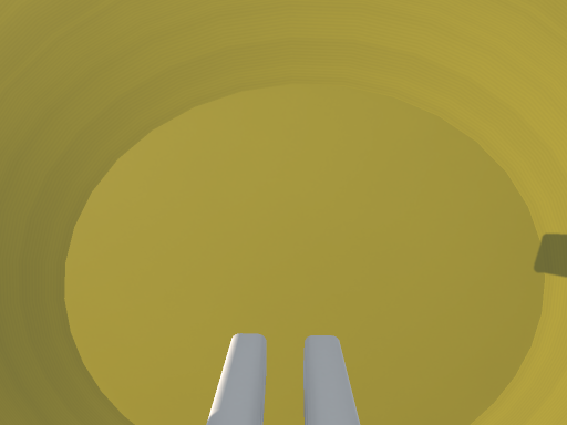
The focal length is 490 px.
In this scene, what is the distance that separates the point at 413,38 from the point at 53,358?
125 mm

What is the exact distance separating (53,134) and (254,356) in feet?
0.215

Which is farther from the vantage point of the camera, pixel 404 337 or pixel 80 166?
pixel 404 337

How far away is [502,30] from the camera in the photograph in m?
0.096

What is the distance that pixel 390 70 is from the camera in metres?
0.105

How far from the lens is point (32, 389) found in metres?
0.139

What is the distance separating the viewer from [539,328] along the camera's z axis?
13.5 centimetres

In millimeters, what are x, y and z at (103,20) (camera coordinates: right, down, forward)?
(-34, -37, 94)

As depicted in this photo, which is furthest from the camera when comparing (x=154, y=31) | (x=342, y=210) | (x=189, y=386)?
(x=189, y=386)

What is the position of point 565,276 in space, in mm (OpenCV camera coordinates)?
(73, 16, 127)

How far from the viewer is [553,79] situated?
0.329 feet

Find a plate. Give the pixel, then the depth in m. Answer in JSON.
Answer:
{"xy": [282, 206], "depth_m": 0.120}

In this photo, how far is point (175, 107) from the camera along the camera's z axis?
0.110m

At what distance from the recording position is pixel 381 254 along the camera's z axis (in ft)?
0.413

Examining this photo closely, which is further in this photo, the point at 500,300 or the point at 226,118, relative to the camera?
the point at 500,300

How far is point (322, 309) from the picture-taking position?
0.438 ft

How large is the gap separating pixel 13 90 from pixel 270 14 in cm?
5.4

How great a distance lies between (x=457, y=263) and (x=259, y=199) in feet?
0.177
